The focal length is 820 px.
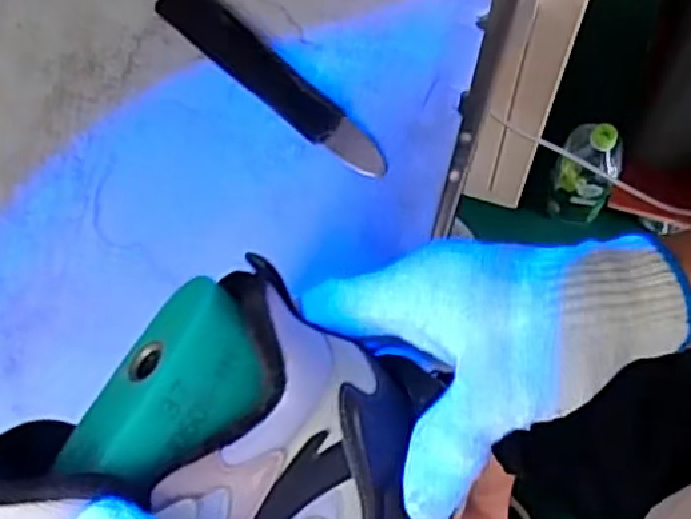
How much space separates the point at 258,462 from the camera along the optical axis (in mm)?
294

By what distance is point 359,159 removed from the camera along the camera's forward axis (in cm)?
45.3

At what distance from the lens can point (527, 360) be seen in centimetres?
31.9

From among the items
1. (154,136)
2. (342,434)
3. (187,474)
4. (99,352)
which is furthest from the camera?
(154,136)

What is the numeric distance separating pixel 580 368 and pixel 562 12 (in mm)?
459

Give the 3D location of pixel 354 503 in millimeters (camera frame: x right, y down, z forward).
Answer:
(4, 92, 315)

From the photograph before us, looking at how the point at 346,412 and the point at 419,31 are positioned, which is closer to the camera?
the point at 346,412

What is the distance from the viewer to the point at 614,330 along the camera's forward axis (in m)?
0.324

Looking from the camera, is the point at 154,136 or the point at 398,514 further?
the point at 154,136

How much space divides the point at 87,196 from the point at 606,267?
280 millimetres

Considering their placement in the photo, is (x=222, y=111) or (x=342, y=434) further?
(x=222, y=111)

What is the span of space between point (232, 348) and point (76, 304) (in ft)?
0.540

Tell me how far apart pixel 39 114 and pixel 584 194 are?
792 millimetres

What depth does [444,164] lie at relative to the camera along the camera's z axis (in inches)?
17.85

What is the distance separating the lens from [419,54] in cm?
47.9

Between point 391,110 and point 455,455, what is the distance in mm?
217

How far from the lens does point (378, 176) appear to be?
45.2 cm

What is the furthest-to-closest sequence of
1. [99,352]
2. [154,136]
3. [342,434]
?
[154,136] > [99,352] > [342,434]

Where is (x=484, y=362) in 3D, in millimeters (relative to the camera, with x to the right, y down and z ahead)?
(56, 41, 325)

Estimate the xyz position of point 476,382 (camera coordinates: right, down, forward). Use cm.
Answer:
(5.2, 4.8, 32.3)

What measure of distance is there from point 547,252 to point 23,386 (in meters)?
0.266

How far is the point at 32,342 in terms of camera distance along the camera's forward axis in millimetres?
431

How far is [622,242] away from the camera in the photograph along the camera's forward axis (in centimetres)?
35.0
